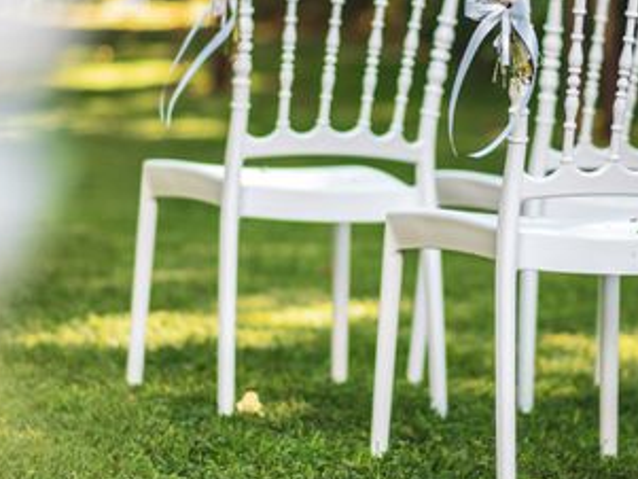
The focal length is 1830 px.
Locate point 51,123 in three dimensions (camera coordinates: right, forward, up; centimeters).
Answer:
(-209, 1449, 91)

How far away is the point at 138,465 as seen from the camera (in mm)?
4644

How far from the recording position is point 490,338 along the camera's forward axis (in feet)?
22.1

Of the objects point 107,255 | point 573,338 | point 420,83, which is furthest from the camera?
point 420,83

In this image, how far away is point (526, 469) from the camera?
4708mm

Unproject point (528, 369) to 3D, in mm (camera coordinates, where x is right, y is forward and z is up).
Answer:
(613, 5332, -381)

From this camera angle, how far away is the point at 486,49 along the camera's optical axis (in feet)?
58.6

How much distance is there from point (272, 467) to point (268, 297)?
2.87 metres

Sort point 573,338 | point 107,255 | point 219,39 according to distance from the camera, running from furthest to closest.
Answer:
point 107,255 > point 573,338 > point 219,39

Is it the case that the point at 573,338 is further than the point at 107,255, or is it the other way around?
the point at 107,255

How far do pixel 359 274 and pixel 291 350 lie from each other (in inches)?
75.2

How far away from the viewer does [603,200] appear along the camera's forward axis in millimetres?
5071

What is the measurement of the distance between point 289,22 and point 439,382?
1132mm

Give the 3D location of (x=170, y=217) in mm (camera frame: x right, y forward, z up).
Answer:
(-794, 9903, 120)

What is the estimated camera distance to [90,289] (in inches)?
293

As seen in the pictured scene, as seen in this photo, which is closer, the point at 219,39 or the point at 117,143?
the point at 219,39

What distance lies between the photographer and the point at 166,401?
5.42 meters

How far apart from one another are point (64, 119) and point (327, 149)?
9.49 meters

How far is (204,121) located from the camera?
48.0ft

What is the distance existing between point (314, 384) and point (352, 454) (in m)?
0.94

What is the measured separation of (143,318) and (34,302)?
1.55 metres

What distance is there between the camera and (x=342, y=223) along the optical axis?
18.3 feet
